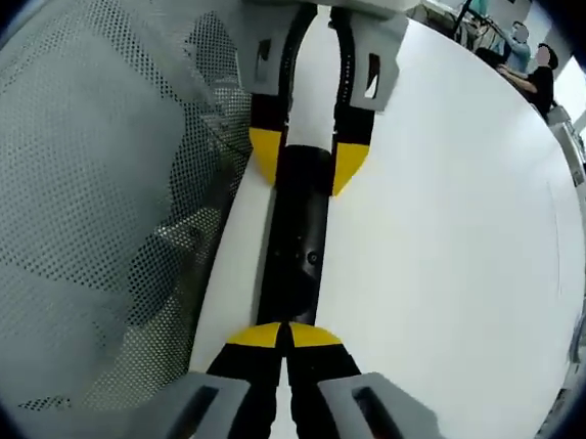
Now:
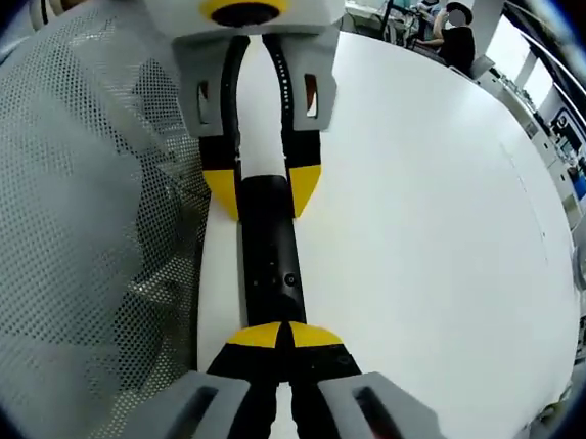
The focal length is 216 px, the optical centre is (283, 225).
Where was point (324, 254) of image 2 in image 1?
[351, 239]
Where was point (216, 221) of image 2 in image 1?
[251, 181]
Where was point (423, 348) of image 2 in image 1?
[418, 361]
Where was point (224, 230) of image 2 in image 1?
[257, 193]
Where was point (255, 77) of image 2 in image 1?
[316, 47]
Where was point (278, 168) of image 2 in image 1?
[324, 142]
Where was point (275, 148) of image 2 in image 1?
[325, 122]
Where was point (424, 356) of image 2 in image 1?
[416, 370]
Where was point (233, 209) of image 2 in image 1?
[271, 172]
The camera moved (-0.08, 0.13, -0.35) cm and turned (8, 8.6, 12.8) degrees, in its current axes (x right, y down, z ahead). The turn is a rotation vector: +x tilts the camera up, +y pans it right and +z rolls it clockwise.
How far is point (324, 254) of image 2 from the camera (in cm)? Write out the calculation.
Match in image 1: (351, 239)
Lens distortion: small
Without the rotation = (351, 239) rotated by (-8, -8.6, -12.8) degrees = (322, 257)
Shift in y = 257 − 254 = 3 px, too small to triangulate
Estimated depth ≈ 16.0 cm
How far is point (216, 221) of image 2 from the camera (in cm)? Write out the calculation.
Match in image 1: (251, 181)
Lens distortion: small
Without the rotation = (251, 181) rotated by (-8, -8.6, -12.8) degrees = (212, 222)
Shift in x = 212 − 216 = -4 px, too small to triangulate
Estimated depth ≈ 16.7 cm
